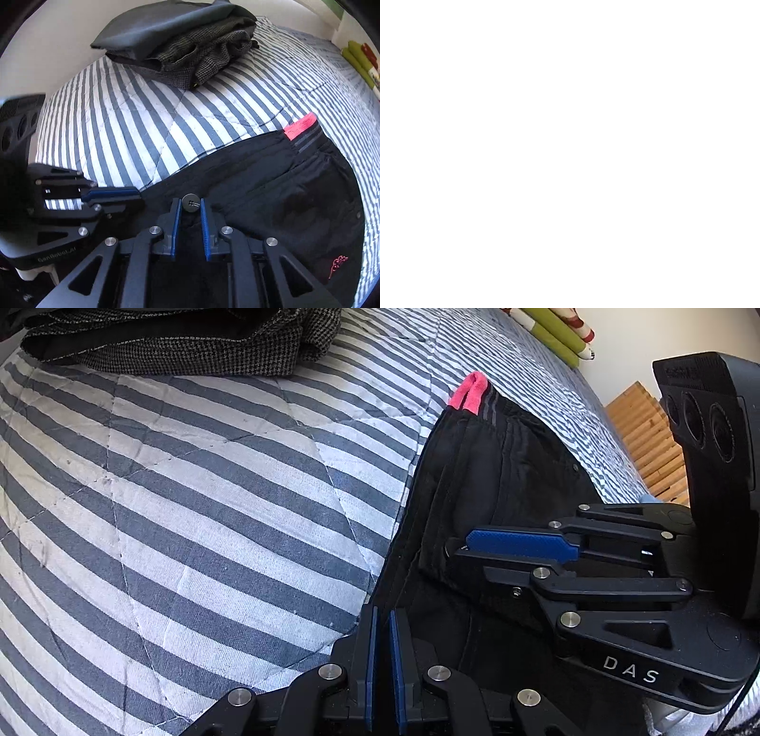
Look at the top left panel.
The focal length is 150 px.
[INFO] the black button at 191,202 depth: 13 centimeters
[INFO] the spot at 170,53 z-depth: 13 centimeters
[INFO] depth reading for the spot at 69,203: 14 centimeters
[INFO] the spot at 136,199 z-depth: 13 centimeters
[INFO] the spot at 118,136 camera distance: 17 centimeters
